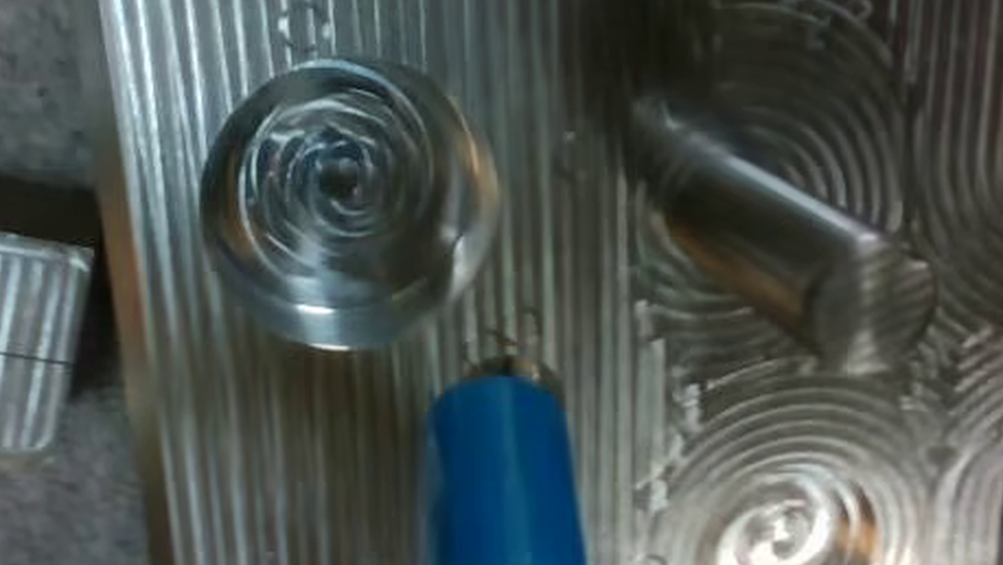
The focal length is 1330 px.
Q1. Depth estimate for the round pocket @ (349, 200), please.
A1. 18.8 cm

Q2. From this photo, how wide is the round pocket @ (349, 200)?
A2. 4.0 cm

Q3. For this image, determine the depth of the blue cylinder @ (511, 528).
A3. 11.9 cm

